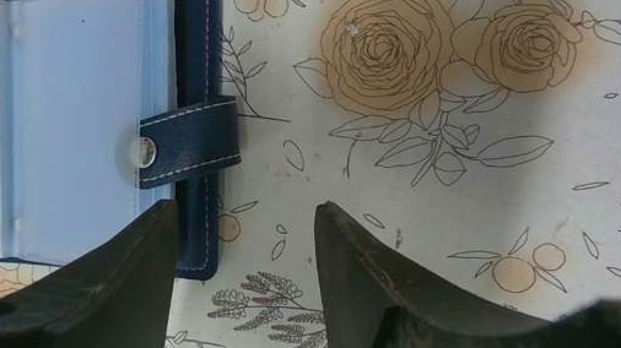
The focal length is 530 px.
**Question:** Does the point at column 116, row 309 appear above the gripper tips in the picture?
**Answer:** No.

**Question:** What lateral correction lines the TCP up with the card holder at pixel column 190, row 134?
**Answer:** 1.7 cm left or so.

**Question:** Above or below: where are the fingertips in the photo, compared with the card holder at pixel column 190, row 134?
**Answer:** The fingertips appear below the card holder at pixel column 190, row 134 in the photo.

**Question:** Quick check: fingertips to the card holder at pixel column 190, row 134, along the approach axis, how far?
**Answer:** 2.6 cm or so.

